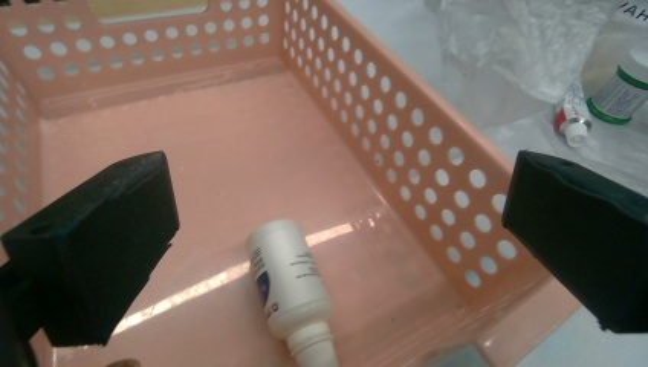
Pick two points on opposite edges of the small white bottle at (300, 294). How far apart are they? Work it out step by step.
Real span ≈ 2.8 cm
Edges: (265, 307), (324, 287)
Apparent span = √((324 − 265)² + (307 − 287)²) = 62 px
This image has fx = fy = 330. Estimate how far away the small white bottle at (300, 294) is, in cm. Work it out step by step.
Depth = focal length × real span ÷ apparent span = 330 × 2.8 ÷ 62 = 14.9 cm
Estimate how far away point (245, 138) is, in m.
0.243
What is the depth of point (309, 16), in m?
0.238
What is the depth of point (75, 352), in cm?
15.0
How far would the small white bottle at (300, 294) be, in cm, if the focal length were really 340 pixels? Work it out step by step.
Depth = focal length × real span ÷ apparent span = 340 × 2.8 ÷ 62 = 15.4 cm
